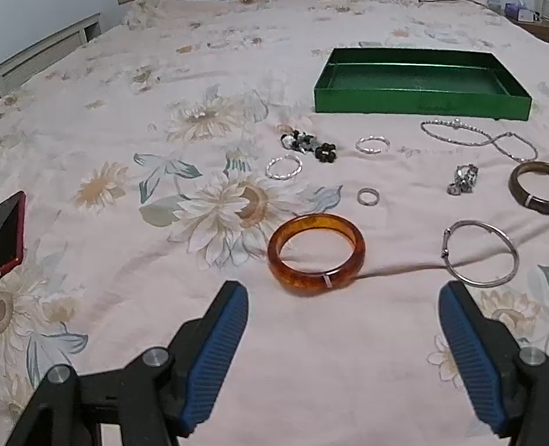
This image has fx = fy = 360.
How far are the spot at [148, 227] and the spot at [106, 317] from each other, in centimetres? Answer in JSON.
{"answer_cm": 10.2}

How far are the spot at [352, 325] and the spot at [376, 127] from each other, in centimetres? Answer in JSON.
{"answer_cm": 27.3}

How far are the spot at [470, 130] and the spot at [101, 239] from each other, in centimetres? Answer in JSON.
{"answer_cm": 43.8}

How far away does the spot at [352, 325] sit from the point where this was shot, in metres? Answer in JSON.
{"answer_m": 0.233}

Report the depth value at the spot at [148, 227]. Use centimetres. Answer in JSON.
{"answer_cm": 33.3}

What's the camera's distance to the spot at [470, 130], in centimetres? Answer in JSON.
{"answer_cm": 38.3}

